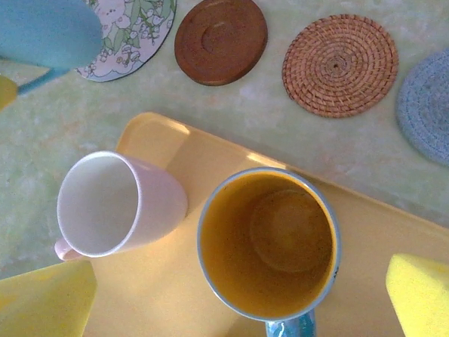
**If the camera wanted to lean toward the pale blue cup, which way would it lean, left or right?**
left

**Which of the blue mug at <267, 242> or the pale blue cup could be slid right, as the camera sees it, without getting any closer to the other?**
the blue mug

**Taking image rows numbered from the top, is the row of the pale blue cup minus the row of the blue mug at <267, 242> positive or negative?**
negative

